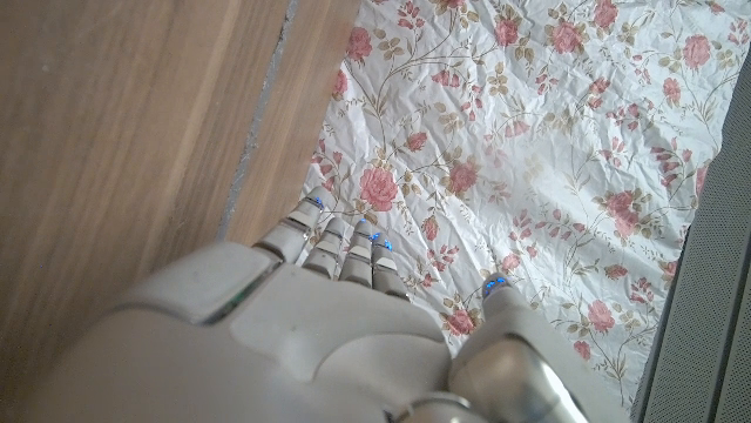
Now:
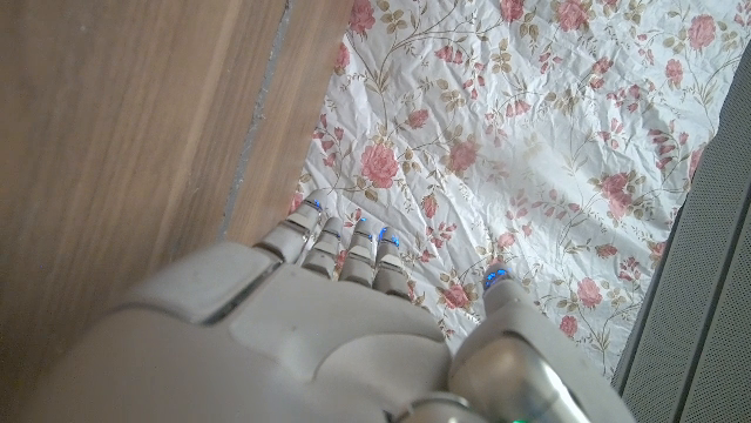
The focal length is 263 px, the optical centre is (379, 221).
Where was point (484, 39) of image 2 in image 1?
[479, 63]
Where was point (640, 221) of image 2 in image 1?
[648, 240]
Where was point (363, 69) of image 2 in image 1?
[361, 95]
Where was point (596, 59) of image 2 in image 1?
[593, 79]
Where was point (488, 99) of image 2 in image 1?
[486, 120]
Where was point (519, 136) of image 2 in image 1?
[519, 157]
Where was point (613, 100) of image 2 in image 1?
[612, 119]
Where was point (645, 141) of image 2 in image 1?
[649, 159]
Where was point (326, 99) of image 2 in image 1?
[325, 124]
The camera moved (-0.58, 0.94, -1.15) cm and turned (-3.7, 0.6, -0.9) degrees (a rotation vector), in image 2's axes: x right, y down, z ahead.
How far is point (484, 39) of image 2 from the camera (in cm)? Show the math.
Same point in image 1: (479, 63)
Lens distortion: small, but non-square pixels can throw off triangulation
Depth ≈ 51.9 cm
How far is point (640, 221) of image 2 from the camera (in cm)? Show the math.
Same point in image 1: (648, 240)
Lens distortion: small
Corrected for the turn = (648, 240) rotated by (3.7, -0.6, 0.9) degrees = (641, 227)
Parallax in y = 227 - 221 = 6 px, too small to triangulate
Depth ≈ 59.6 cm
